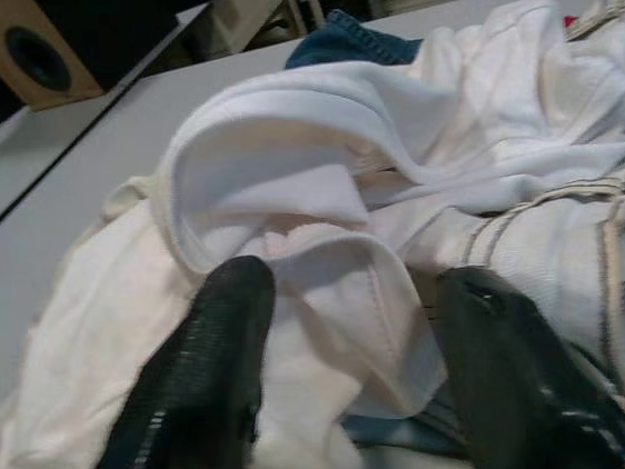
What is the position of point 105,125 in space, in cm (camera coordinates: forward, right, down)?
(67.2, -30.5, -16.2)

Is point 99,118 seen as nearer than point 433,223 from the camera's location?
No

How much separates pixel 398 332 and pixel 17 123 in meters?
0.985

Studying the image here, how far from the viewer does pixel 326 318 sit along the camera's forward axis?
11.2 cm

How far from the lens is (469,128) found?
0.190 meters

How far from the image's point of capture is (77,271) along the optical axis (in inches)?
8.14

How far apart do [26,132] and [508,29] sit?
2.784 ft

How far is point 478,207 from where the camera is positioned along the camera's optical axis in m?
0.148

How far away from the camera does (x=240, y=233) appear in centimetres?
11.6

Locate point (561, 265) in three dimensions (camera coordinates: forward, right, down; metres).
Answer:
(0.107, 0.060, 0.007)

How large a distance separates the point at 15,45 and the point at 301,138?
88.1 cm

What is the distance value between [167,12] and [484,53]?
32.81 inches

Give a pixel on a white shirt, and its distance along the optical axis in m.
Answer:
(324, 190), 0.123 m

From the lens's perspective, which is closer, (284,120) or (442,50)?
(284,120)

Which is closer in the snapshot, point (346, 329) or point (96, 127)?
point (346, 329)

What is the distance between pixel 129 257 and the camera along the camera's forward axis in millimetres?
188

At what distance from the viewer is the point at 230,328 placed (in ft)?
0.232

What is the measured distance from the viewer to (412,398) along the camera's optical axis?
4.65 inches
